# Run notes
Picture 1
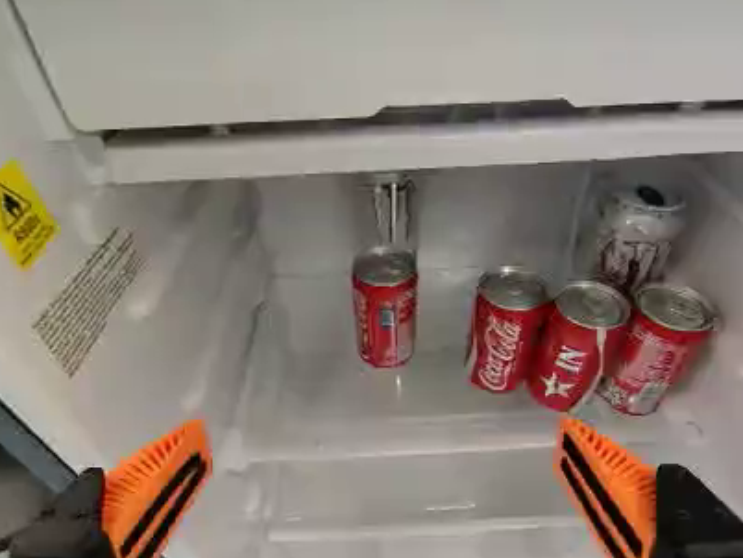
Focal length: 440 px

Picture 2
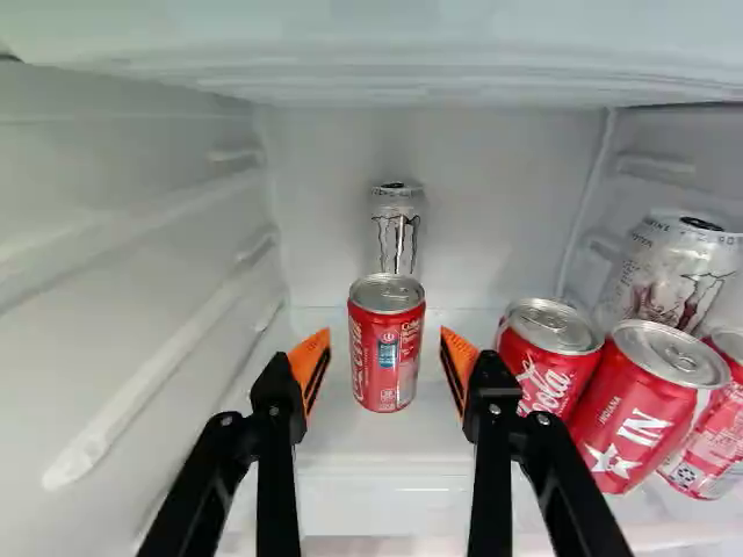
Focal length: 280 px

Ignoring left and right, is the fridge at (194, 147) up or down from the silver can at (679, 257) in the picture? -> up
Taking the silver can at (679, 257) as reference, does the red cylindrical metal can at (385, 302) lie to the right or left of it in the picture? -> left
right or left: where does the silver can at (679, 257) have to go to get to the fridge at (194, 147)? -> left
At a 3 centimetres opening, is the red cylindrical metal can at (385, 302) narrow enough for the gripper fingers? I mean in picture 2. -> no
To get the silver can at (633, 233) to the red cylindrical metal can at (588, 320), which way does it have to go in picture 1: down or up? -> down
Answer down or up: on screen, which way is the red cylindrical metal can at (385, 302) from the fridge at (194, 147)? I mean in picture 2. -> down
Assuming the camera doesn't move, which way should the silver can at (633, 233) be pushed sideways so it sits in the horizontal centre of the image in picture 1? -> left
